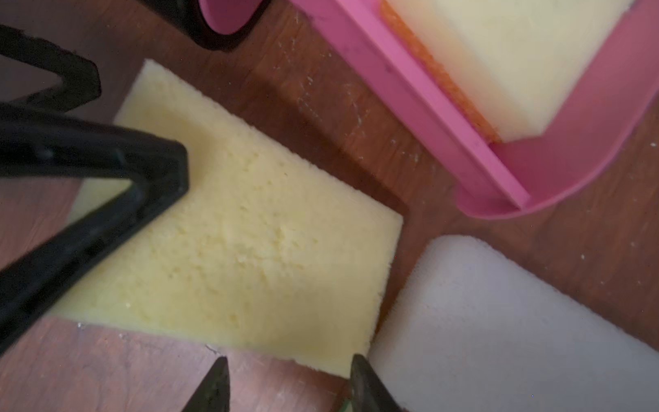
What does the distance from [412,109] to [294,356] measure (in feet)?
0.306

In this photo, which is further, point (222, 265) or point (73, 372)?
point (73, 372)

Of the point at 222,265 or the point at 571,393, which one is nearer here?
the point at 222,265

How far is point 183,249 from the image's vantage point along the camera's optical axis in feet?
0.267

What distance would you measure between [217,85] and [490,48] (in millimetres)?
123

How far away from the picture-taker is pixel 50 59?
10.9 cm

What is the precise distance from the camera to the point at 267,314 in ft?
0.311

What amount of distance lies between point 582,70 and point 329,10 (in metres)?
0.090

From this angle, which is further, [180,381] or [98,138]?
[180,381]

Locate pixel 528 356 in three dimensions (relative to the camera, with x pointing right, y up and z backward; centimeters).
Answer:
(7.8, -5.6, -12.0)

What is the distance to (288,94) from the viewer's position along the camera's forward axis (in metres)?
0.148

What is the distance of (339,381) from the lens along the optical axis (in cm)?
13.2

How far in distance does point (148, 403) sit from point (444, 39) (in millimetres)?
196

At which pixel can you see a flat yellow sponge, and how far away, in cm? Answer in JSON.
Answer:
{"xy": [253, 230], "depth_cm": 9.4}

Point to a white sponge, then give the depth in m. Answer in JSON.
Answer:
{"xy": [528, 348], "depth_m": 0.120}

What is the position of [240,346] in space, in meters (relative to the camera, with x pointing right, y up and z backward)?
(-0.031, -0.045, -0.090)

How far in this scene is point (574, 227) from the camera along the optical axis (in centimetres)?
15.3

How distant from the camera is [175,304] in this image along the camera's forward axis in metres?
0.079

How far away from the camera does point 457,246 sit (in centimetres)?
13.0
